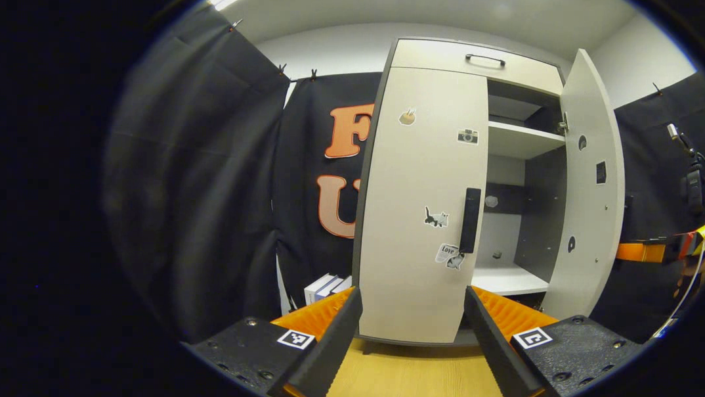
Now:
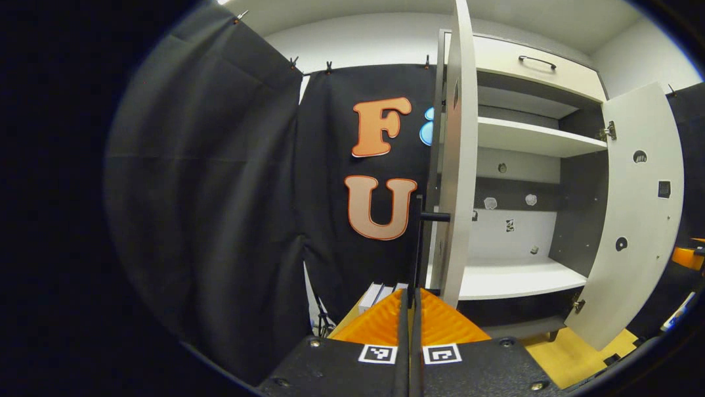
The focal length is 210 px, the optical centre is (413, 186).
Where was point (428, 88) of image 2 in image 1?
hidden
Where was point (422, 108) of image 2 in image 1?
hidden
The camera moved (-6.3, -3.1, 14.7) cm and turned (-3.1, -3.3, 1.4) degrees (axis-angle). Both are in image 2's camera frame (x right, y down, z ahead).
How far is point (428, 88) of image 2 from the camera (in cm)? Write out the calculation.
In image 1: hidden, so can't triangulate
Depth ≈ 80.7 cm
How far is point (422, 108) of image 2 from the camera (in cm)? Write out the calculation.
In image 1: hidden, so can't triangulate
Depth ≈ 80.8 cm
